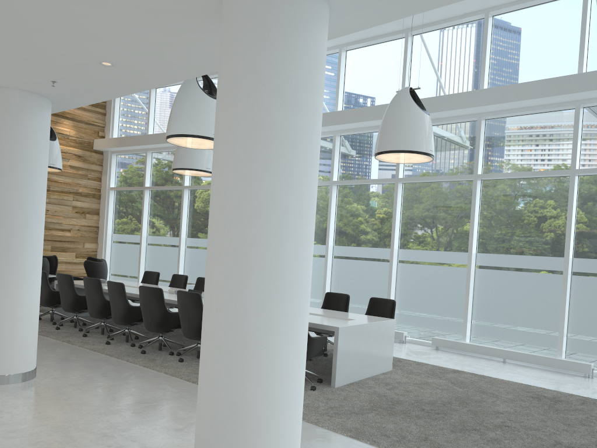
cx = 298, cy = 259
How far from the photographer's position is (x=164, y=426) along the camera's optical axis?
4.52 meters

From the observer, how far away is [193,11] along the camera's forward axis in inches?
132

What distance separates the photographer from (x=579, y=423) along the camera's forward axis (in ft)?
17.7

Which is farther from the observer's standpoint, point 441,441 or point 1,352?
point 1,352

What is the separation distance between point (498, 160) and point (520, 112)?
33.4 inches

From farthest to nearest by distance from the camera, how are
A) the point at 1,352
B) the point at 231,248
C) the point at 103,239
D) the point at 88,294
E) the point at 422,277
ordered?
the point at 103,239
the point at 422,277
the point at 88,294
the point at 1,352
the point at 231,248

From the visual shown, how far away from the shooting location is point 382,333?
7059mm

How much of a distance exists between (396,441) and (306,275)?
86.3 inches

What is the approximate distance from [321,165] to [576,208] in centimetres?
532

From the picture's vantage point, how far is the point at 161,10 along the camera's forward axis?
11.0 feet

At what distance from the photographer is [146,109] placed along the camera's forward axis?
15187 millimetres

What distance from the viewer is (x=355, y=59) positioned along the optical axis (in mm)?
11150

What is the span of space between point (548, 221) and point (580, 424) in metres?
4.16

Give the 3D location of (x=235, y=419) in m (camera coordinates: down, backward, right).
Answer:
(0.90, -2.90, -0.36)

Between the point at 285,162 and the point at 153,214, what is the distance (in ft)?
41.7

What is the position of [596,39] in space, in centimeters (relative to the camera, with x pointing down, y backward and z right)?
(-349, -818, 472)

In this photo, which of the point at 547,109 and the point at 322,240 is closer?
the point at 547,109

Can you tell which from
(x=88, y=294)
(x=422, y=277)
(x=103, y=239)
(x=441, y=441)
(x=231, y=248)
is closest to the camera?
(x=231, y=248)

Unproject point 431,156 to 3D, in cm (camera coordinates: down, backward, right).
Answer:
(-149, -741, 190)

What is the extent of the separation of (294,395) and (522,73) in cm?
811

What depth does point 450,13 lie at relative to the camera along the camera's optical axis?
946 cm

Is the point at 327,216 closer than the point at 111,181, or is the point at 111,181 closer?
the point at 327,216

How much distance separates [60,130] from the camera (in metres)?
14.7
